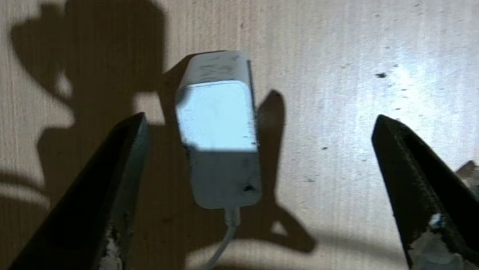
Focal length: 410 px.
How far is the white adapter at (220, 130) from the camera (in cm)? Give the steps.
Actual size ~ 2.8 cm
Edge pixels: (180, 135), (256, 126)
Size in the image = sqrt((256 - 180)**2 + (135 - 126)**2) = 77 px
Distance = focal length * actual size / size in the image = 410 * 2.8 / 77 = 14.9 cm
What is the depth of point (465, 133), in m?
0.195
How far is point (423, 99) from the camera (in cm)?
19.3
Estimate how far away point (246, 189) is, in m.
0.163
